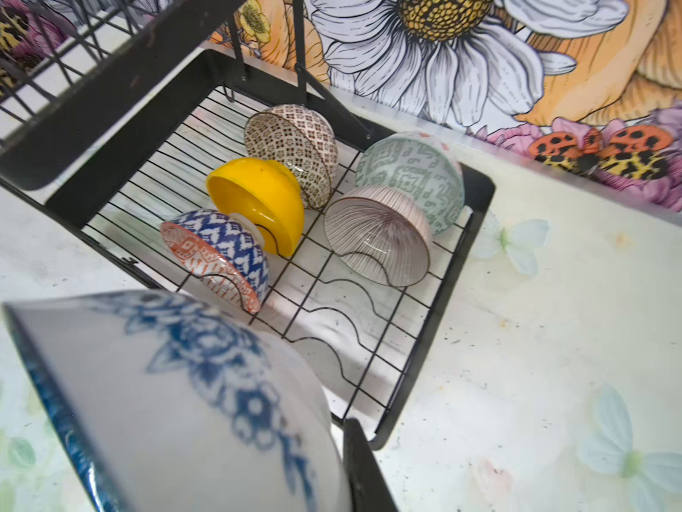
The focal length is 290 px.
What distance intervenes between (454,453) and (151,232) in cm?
41.7

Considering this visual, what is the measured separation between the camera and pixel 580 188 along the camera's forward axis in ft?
1.427

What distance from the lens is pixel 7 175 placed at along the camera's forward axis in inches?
3.74

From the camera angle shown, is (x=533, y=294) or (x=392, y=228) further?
(x=533, y=294)

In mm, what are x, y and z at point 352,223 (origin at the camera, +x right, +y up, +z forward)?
(12, 33, 332)

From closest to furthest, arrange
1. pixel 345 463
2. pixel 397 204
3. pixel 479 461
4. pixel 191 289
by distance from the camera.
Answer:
1. pixel 345 463
2. pixel 397 204
3. pixel 479 461
4. pixel 191 289

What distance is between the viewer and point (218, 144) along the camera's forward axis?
16.08 inches

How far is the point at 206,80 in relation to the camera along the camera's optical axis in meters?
0.405

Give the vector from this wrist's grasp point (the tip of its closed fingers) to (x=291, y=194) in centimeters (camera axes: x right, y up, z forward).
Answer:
(-4.1, 11.0, 18.7)

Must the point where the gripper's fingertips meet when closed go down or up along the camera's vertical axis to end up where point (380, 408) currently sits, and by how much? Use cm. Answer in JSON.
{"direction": "down", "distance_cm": 9.3}

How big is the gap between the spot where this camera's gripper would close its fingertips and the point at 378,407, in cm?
22.6

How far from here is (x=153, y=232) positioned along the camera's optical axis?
1.146ft

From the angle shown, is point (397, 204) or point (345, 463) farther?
point (397, 204)

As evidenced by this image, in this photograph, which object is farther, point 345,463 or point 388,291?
point 388,291

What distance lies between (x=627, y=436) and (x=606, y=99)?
0.344 metres

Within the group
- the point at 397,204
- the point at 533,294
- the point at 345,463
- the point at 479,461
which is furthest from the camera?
the point at 533,294

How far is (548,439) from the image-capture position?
295 millimetres

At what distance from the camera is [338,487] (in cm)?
6.1

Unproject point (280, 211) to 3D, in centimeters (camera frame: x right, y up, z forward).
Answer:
(-5.7, 3.7, 26.3)

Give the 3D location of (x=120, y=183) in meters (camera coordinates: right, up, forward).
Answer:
(-0.281, 0.086, 0.349)

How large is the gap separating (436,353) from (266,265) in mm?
206

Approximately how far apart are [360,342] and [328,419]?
23.2 centimetres

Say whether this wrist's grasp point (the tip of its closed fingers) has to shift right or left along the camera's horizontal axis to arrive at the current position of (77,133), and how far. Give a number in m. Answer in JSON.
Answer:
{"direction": "left", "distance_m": 0.094}

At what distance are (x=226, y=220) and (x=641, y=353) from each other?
0.459 meters

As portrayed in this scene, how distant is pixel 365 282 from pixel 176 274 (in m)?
0.228

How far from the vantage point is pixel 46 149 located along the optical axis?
9.9cm

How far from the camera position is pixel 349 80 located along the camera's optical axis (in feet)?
1.563
